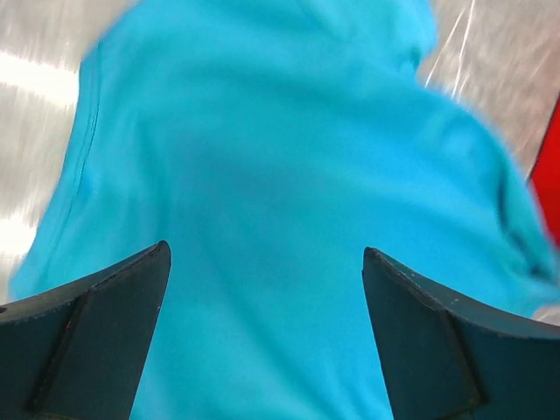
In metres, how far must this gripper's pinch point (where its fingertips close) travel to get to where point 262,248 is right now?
0.143

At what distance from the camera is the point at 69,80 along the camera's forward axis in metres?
0.218

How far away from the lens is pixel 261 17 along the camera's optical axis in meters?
0.251

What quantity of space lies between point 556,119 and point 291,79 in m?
0.341

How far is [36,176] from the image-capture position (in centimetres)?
22.2

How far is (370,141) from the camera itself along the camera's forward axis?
309 millimetres

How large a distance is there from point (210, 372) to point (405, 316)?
247mm

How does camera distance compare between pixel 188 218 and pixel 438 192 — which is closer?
pixel 188 218

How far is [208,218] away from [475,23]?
0.316m

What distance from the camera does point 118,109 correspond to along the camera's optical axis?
0.754ft

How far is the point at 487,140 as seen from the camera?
1.182 ft

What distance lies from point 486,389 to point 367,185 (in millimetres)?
267

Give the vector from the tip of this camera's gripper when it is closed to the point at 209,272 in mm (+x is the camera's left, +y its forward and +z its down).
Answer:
(50, 128, 31)

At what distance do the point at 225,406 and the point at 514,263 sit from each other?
14.46 inches

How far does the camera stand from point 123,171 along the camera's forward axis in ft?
0.783

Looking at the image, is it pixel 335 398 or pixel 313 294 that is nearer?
pixel 313 294

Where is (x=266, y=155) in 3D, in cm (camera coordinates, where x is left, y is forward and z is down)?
(1.0, 27.5, -4.6)

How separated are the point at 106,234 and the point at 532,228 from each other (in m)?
0.439

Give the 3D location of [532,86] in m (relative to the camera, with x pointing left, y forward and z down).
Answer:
(-0.283, 0.378, -0.141)

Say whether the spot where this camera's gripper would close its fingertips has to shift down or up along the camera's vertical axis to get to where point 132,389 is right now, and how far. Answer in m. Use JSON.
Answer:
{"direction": "down", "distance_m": 0.042}

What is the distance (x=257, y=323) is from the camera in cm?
30.6

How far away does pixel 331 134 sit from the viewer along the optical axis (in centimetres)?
29.3

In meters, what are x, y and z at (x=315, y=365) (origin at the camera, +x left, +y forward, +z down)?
(-0.037, 0.342, 0.154)

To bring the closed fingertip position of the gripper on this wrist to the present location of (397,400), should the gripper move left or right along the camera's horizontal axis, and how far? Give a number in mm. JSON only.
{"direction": "right", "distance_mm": 43}

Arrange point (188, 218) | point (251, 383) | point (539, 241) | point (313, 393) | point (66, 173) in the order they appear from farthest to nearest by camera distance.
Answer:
point (539, 241)
point (313, 393)
point (251, 383)
point (188, 218)
point (66, 173)

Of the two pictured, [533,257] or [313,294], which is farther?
[533,257]

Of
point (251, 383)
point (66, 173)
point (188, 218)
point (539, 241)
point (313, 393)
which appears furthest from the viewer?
point (539, 241)
